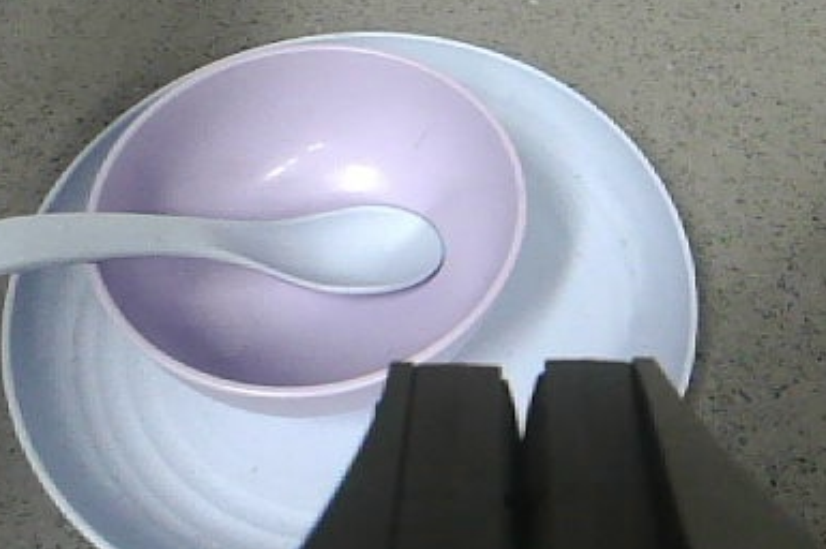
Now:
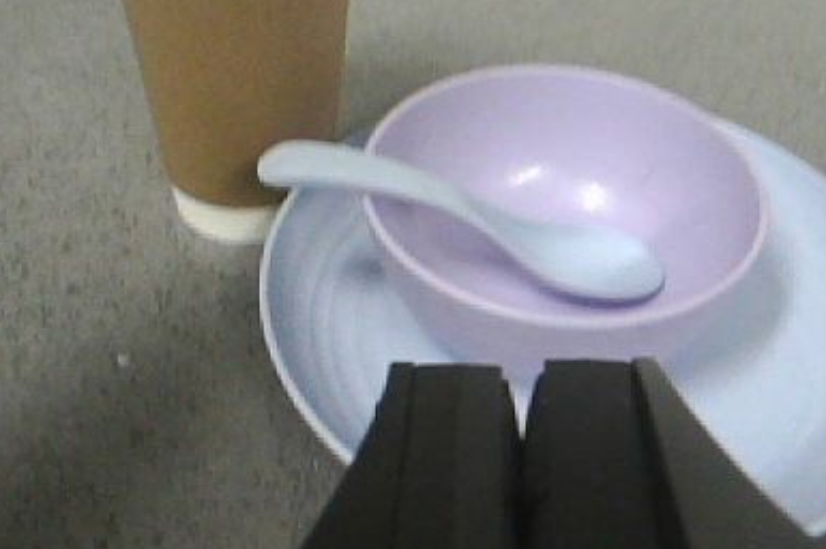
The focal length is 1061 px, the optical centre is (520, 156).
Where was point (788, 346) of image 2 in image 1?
[573, 300]
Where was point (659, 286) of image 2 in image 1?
[442, 258]
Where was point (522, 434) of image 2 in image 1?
on the gripper
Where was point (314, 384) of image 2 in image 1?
[80, 471]
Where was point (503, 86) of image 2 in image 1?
[241, 75]
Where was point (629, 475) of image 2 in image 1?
on the gripper
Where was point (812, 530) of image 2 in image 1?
hidden
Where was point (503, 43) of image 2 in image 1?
out of view
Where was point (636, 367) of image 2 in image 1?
on the gripper
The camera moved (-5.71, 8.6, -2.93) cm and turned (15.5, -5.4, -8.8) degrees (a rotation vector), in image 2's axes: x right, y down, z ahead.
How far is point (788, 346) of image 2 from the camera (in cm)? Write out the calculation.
In image 1: (573, 300)
Lens distortion: small
Without the rotation = (573, 300) rotated by (-15.5, 5.4, 8.8) degrees = (634, 629)
Disparity in y = 629 − 346 = 283 px
Pixels from centre = 629 − 156 = 473 px
Depth = (focal length × move down − pixels from centre × move ahead) ÷ disparity = (1061 × 8.6 − 473 × (-2.93)) ÷ 283 = (9124.6 − (-1385.89)) ÷ 283 = 10510.49 ÷ 283 = 37.1 cm
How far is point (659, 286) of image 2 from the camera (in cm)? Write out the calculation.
In image 1: (442, 258)
Lens distortion: small
Without the rotation = (442, 258) rotated by (-15.5, 5.4, 8.8) degrees = (502, 555)
Disparity in y = 555 − 286 = 269 px
Pixels from centre = 555 − 156 = 399 px
Depth = (focal length × move down − pixels from centre × move ahead) ÷ disparity = (1061 × 8.6 − 399 × (-2.93)) ÷ 269 = (9124.6 − (-1169.07)) ÷ 269 = 10293.67 ÷ 269 = 38.3 cm
